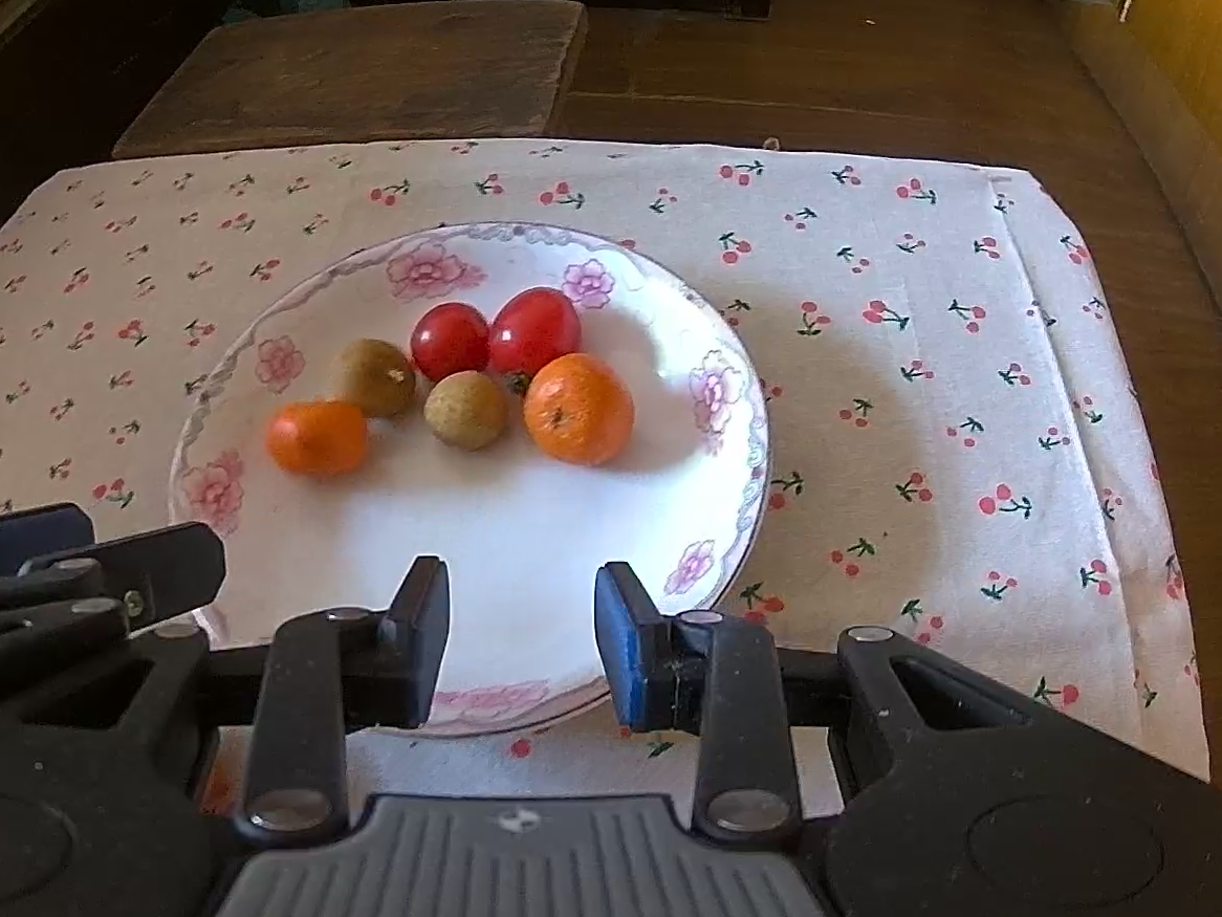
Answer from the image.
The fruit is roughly 1.1 inches across.
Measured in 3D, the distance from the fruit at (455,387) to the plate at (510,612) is 2.9 inches.
